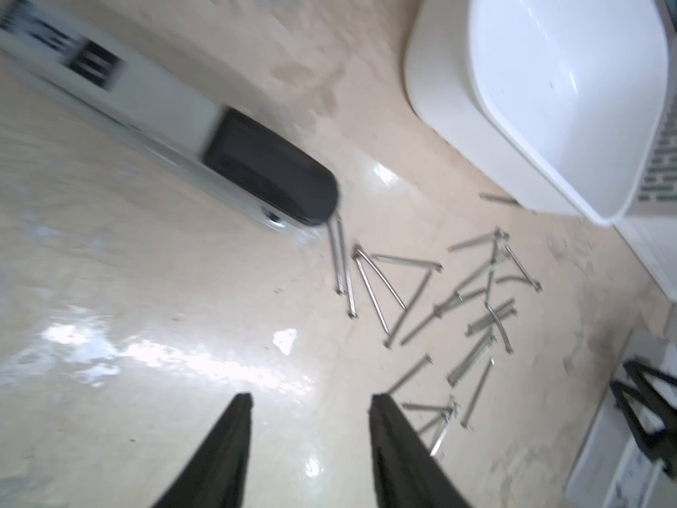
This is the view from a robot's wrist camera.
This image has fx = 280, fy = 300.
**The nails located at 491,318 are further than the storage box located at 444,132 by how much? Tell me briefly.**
8.1 centimetres more distance.

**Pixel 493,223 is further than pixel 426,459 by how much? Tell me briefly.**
21.3 centimetres more distance.

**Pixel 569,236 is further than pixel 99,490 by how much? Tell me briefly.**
19.7 centimetres more distance.

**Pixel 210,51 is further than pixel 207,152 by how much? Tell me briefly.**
3.3 centimetres more distance.

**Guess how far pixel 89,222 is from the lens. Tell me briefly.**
The camera is 13.1 centimetres from pixel 89,222.

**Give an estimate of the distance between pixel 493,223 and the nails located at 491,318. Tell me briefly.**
I'd say 9.0 centimetres.

